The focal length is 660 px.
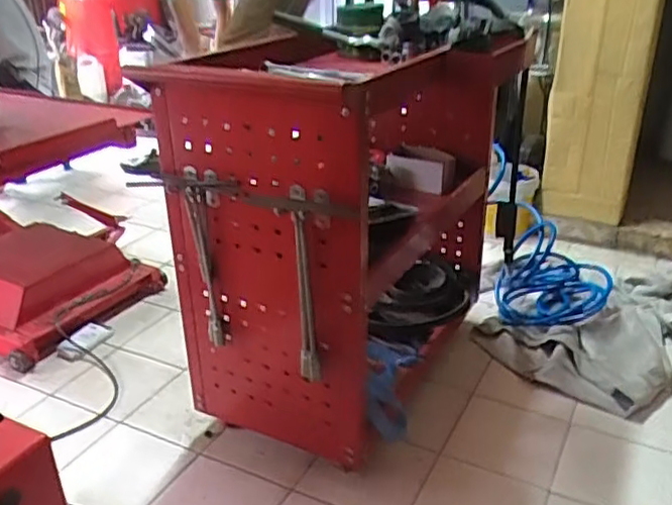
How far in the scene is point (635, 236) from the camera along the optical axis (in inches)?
89.15

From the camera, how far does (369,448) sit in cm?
119.0

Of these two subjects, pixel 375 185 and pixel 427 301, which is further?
pixel 427 301

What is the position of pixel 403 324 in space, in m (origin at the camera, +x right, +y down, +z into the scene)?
(0.150, 0.162, 1.477)

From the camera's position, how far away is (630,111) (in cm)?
217.1

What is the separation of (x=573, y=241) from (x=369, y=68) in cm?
129.3

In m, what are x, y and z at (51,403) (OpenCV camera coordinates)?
(-0.624, 0.332, 1.449)

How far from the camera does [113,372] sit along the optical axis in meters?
1.520

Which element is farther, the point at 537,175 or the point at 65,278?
the point at 537,175

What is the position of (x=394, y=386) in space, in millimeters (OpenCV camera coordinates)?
(111, 255, 1259)

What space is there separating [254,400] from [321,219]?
42.7cm

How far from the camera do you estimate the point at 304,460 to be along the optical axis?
1232 mm

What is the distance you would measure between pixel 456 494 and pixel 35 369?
1.011 meters

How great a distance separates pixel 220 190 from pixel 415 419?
2.085 feet

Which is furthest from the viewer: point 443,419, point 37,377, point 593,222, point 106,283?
point 593,222

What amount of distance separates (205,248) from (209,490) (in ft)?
1.436

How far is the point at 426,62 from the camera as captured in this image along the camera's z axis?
1.078 metres

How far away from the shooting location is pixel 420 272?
1624 mm

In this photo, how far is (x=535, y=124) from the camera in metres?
2.571

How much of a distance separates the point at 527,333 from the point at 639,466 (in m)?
0.466

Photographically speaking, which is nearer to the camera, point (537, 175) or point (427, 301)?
point (427, 301)

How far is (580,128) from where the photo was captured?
7.148 ft

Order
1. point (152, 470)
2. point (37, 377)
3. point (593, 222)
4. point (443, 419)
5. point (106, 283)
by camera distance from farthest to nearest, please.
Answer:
point (593, 222) → point (106, 283) → point (37, 377) → point (443, 419) → point (152, 470)
